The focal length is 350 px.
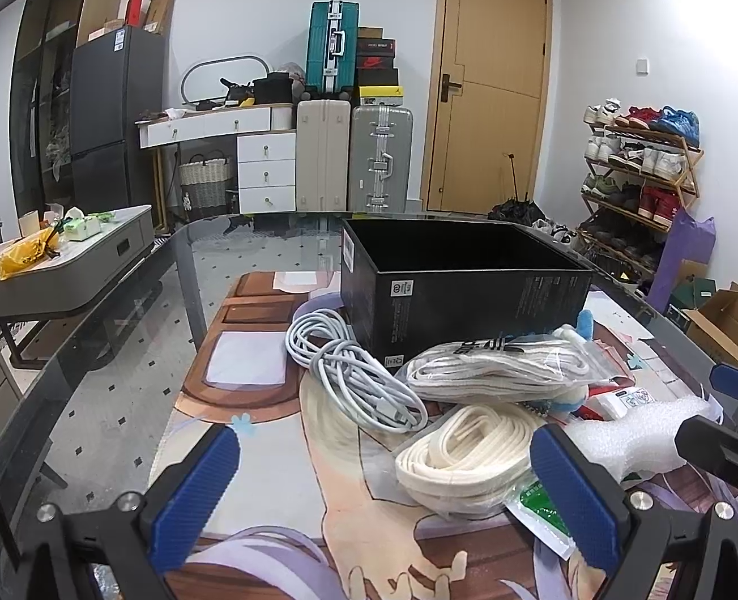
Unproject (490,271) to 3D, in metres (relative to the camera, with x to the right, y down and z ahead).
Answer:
(0.073, -0.018, 0.200)

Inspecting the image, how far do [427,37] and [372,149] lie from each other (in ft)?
3.535

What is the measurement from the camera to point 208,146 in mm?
2057

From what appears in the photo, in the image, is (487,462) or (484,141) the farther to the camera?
(484,141)

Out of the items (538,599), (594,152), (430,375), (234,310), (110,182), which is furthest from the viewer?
(110,182)

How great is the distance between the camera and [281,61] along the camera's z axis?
1.868 meters

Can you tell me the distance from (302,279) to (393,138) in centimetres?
172.8

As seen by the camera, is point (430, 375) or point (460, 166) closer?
point (430, 375)

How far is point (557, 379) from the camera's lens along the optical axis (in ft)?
0.487

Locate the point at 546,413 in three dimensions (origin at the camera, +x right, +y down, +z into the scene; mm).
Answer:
(102, 64, 174)

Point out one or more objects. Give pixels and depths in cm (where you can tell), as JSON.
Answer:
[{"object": "green sachet", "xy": [541, 506]}, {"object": "grey cable coil", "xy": [353, 379]}, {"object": "cream rope coil", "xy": [466, 458]}, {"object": "shoe rack", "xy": [643, 174], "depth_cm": 116.4}, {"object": "open black box", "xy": [466, 293], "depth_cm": 20.5}]

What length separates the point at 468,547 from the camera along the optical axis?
121 mm

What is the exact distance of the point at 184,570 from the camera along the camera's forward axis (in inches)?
3.88

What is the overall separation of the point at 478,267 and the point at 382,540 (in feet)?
0.865

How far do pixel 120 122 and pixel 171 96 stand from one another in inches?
19.62

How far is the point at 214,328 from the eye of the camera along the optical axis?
0.267m

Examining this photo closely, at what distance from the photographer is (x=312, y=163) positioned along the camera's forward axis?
187.5cm

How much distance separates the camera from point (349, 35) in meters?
1.569
